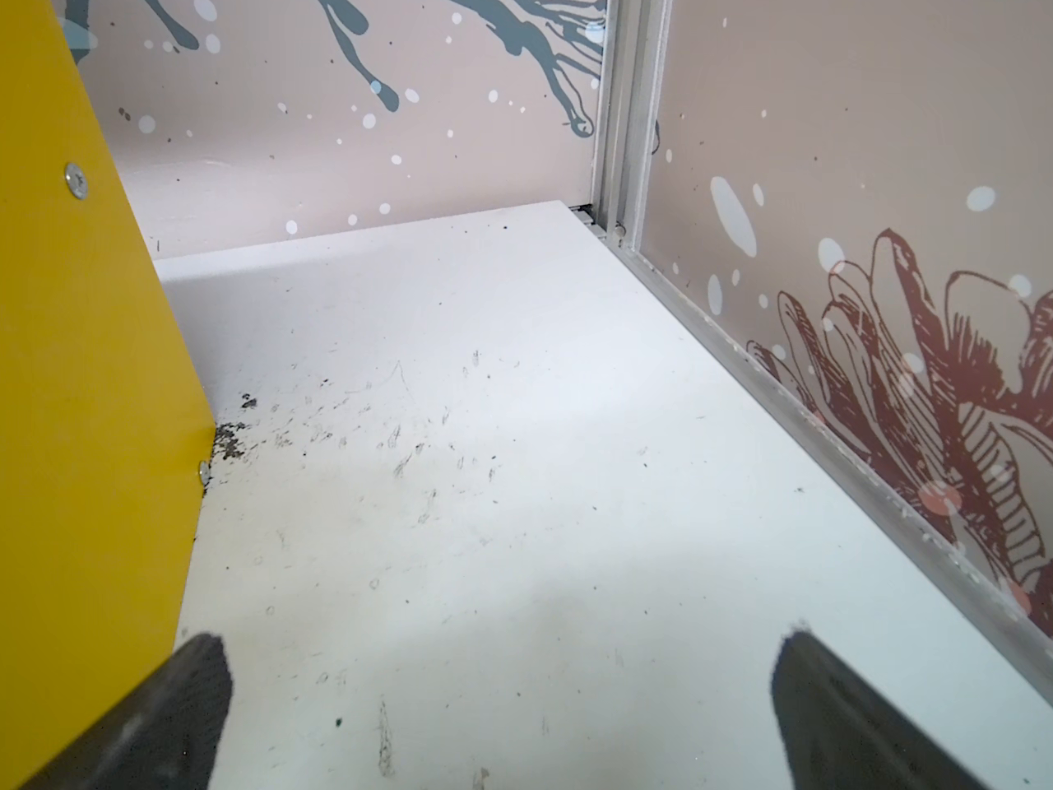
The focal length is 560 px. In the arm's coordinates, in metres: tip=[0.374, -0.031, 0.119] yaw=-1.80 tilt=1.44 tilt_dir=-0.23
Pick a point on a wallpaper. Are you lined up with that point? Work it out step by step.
Wallpaper: at (975, 208)
Where the gripper would land, going straight down: below the image
Gap right in the image ~ 0.209 m
Gap up in the image ~ 0.178 m
Image right, in the arm's axes = (cos(yaw), sin(yaw)) = (cos(-1.80), sin(-1.80)) = (-0.227, -0.974)
Image up, in the arm's axes = (-sin(yaw), cos(yaw)) = (0.974, -0.227)
Move = gap right * image right + gap up * image up = 0.209 * (-0.227, -0.974) + 0.178 * (0.974, -0.227) = (0.126, -0.244) m
New position = tip + move = (0.374, -0.031) + (0.126, -0.244) = (0.500, -0.275) m
Distance to move = sqrt(0.126**2 + (-0.244)**2) = 0.275 m
Lined up (within 0.02 m)? 0.275 >= 0.02, so no
